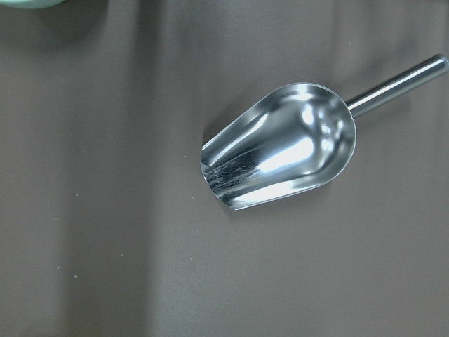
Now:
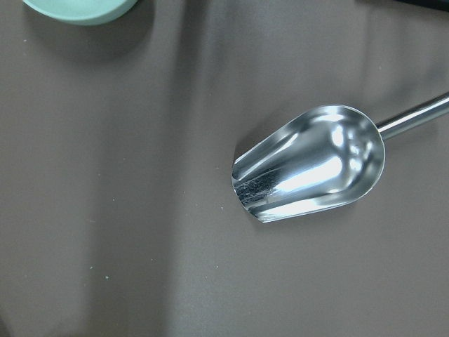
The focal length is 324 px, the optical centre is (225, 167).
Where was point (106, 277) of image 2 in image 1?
[75, 277]
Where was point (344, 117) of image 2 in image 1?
[313, 96]
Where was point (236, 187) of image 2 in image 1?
[207, 174]
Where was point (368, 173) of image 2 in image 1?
[340, 152]
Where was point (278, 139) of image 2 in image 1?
[247, 121]
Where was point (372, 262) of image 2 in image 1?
[350, 243]
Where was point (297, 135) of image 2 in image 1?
[267, 115]
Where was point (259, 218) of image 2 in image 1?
[232, 206]
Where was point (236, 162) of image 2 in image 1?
[204, 147]
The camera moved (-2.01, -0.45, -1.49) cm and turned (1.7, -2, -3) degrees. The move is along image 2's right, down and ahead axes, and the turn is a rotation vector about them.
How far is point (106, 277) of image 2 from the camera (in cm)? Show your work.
Match in image 1: (75, 277)
Lens distortion: small
Corrected for the turn = (75, 277) rotated by (-1.7, 2, 3) degrees = (81, 278)
Shift in x = 81 − 106 = -25 px
Pixels from centre = 81 − 225 = -144 px
Depth = (focal length × move right − pixels from centre × move ahead) / shift = (324 × (-2.01) − (-144) × (-1.49)) / (-25) = (-651.24 − 214.56) / (-25) = -865.8 / (-25) = 34.6 cm
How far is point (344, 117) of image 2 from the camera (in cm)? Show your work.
Match in image 1: (313, 96)
Lens distortion: small
Corrected for the turn = (313, 96) rotated by (-1.7, 2, 3) degrees = (328, 110)
Shift in x = 328 − 344 = -16 px
Pixels from centre = 328 − 225 = 103 px
Depth = (focal length × move right − pixels from centre × move ahead) / shift = (324 × (-2.01) − 103 × (-1.49)) / (-16) = (-651.24 − (-153.47)) / (-16) = -497.77 / (-16) = 31.1 cm
